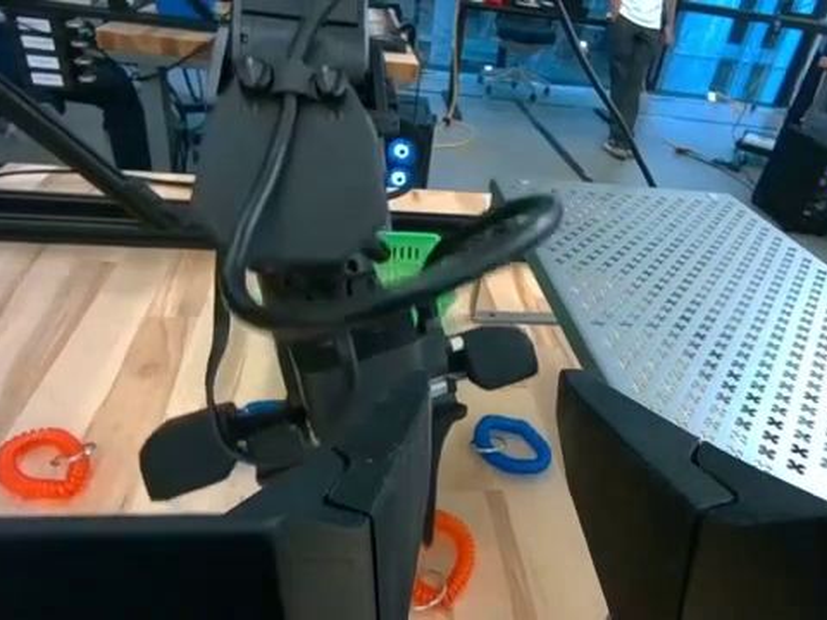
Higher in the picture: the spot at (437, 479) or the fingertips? the fingertips
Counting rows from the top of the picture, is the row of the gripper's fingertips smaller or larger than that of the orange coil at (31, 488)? smaller
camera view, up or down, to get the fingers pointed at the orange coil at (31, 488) down
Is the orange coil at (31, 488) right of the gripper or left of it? left
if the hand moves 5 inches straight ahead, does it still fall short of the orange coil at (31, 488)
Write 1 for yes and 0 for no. 1
